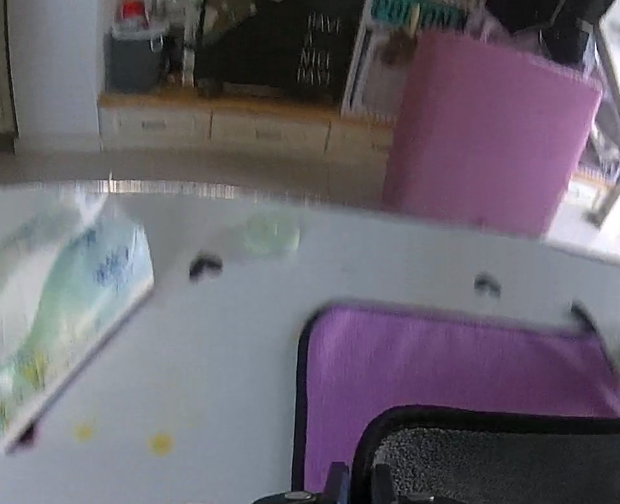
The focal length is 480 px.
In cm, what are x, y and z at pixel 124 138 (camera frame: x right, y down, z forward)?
(-81.4, -52.9, 198.3)

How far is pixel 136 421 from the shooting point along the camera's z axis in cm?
28.2

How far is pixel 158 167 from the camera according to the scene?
1916 millimetres

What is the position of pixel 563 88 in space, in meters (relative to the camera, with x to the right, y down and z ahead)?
(0.926, -0.676, 1.591)

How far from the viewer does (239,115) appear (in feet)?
6.351

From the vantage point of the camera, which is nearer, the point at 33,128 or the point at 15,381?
the point at 15,381

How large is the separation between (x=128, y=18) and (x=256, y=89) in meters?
0.669

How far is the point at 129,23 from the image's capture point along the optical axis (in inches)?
70.59

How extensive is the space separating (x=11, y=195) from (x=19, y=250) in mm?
220

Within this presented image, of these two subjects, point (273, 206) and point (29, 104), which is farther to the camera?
point (29, 104)

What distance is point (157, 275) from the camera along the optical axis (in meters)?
0.387

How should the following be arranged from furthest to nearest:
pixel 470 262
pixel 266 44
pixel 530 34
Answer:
pixel 266 44 → pixel 530 34 → pixel 470 262

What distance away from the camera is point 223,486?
0.257 metres

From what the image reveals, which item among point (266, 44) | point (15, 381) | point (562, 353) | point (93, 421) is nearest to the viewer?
point (15, 381)

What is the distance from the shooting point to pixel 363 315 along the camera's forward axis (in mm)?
377

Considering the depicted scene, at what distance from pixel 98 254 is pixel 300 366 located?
0.165 metres

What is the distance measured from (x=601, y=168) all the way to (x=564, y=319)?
81.21 inches

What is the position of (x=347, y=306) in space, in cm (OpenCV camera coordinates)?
(2.9, 4.3, 38.2)

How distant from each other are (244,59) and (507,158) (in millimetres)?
1114

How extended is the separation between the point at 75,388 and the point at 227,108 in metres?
1.774

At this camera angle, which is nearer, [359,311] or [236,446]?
[236,446]

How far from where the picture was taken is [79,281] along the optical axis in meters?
0.298

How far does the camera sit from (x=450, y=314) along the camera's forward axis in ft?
1.310
